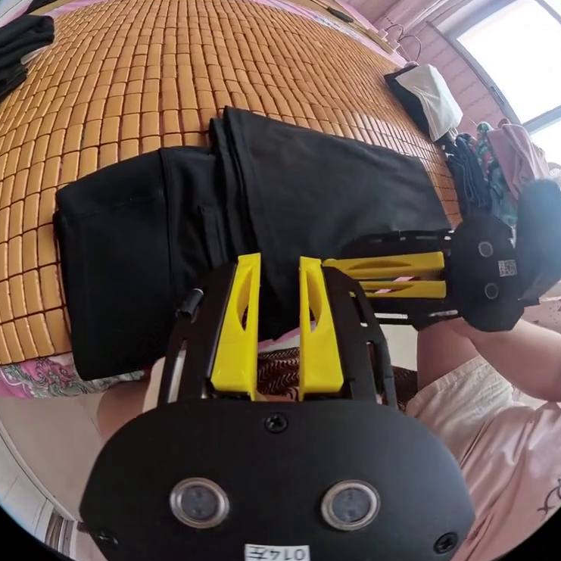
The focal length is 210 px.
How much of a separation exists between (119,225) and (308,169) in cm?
22.4

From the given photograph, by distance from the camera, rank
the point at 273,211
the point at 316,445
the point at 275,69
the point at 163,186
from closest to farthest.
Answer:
the point at 316,445
the point at 163,186
the point at 273,211
the point at 275,69

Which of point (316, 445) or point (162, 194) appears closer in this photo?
point (316, 445)

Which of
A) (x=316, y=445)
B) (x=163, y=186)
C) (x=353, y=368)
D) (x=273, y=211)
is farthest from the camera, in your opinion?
(x=273, y=211)

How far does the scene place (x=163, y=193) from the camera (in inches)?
6.69

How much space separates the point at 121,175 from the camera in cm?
14.8

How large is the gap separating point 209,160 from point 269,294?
15.1cm

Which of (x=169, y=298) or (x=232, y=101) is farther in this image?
(x=232, y=101)

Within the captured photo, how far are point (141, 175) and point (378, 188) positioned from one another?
12.96 inches

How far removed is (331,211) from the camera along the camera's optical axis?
0.826 ft

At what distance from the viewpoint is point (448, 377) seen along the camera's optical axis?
0.895 feet

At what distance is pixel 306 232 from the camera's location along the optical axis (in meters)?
0.234

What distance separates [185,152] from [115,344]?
19.1 cm

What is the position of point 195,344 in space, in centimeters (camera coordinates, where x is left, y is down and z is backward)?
(3.1, 2.4, -7.4)

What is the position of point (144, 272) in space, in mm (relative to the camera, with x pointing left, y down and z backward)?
(117, -5, -163)

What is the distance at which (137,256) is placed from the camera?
0.161 meters

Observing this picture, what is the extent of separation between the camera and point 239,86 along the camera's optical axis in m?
0.234

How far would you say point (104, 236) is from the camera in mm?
146

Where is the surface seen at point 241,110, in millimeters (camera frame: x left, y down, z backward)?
(51, -212, -211)

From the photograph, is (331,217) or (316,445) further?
(331,217)

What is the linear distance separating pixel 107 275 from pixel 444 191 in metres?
0.723

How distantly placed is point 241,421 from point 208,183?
204 millimetres

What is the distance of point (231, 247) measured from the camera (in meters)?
0.200
